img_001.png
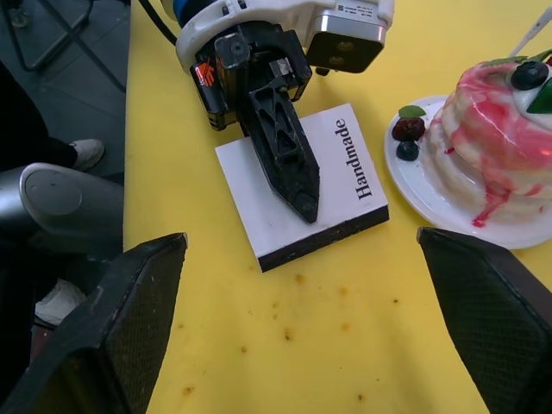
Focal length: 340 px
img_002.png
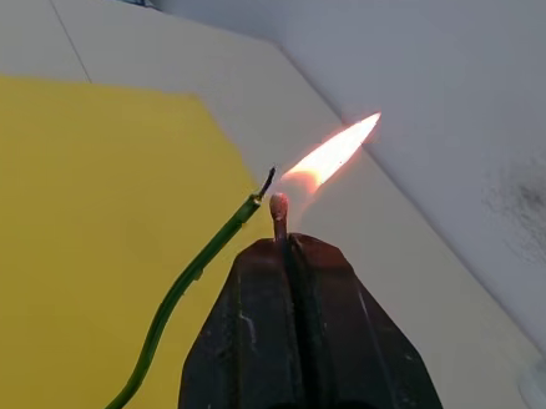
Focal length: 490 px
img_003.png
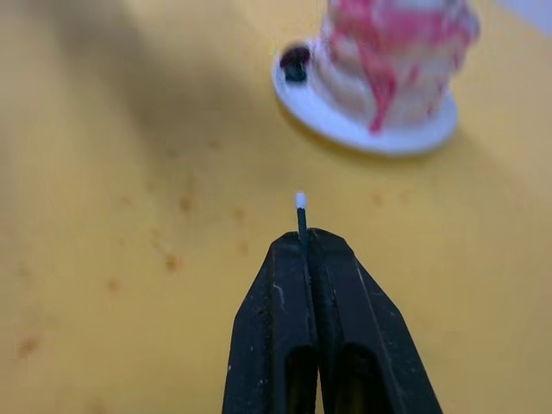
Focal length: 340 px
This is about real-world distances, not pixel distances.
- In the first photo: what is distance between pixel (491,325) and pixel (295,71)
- 139 mm
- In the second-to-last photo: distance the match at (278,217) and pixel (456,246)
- 522 mm
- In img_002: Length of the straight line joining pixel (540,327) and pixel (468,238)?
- 116 mm
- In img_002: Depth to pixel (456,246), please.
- 584 mm
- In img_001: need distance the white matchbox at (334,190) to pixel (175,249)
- 116 mm
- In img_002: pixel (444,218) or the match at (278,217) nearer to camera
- The match at (278,217)
